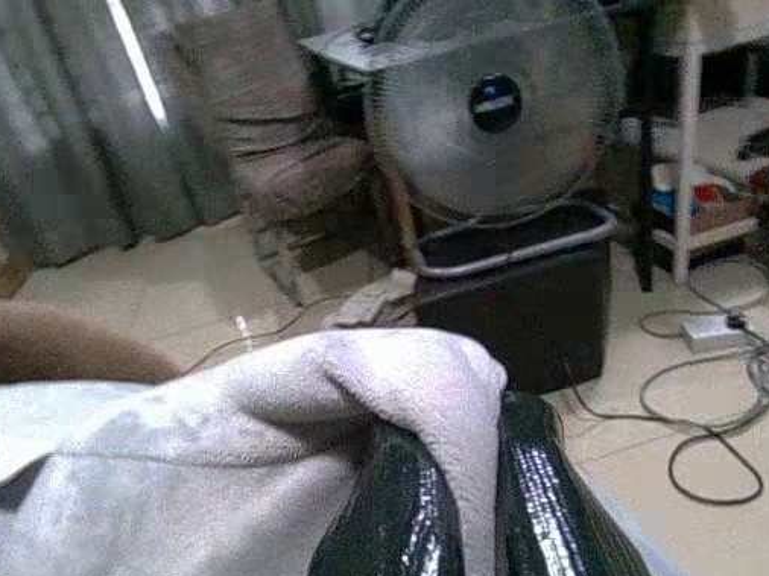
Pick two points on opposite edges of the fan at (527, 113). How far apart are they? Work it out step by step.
Real size ≈ 43.7 cm
Endpoints: (367, 113), (617, 113)
Size in the image = 617 − 367 = 250 px
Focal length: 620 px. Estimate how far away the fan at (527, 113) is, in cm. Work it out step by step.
Distance from the camera = focal length × real size / size in the image = 620 × 43.7 / 250 = 108.4 cm
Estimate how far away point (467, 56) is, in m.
1.033
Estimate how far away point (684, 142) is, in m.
1.320
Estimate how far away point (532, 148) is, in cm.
109.1
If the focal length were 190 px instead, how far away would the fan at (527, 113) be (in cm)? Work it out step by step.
Distance from the camera = focal length × real size / size in the image = 190 × 43.7 / 250 = 33.2 cm
